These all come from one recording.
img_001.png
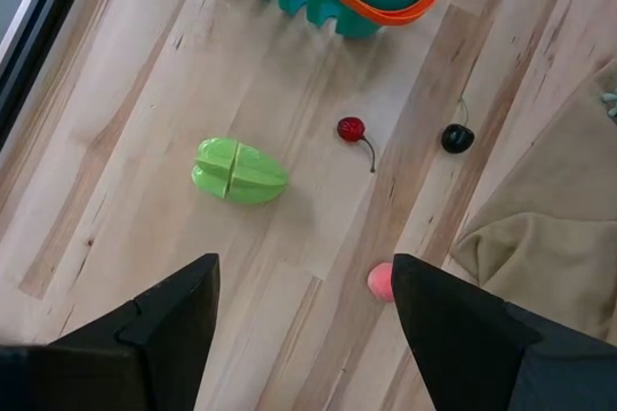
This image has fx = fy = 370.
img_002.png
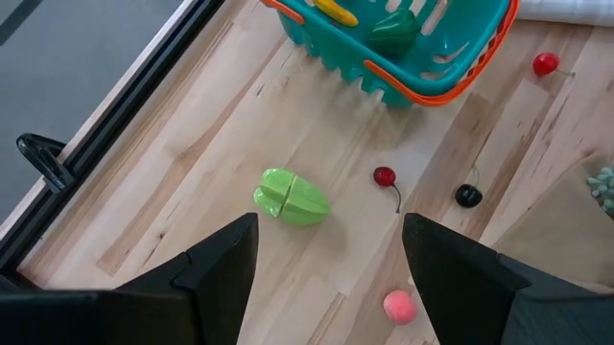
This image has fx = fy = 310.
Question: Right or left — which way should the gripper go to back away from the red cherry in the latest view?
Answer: left

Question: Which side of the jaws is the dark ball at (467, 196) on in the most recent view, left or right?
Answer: right

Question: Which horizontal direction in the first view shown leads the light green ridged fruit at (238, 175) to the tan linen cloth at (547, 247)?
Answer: right

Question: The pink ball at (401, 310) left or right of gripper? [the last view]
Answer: right

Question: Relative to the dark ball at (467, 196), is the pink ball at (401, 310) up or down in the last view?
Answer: down

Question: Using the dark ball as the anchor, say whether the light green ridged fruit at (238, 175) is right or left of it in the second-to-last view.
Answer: left

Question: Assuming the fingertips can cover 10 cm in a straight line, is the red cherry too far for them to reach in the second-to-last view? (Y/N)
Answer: Y

